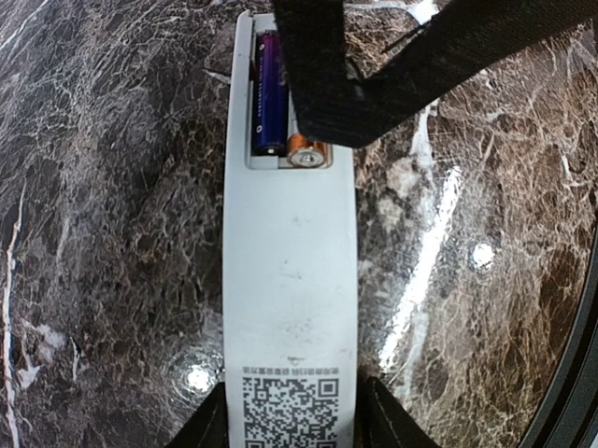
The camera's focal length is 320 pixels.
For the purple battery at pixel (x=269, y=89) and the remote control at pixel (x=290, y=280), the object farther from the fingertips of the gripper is the purple battery.
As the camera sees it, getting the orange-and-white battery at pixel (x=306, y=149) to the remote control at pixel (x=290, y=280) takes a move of 0.004 m left, 0.033 m down and 0.000 m forward.
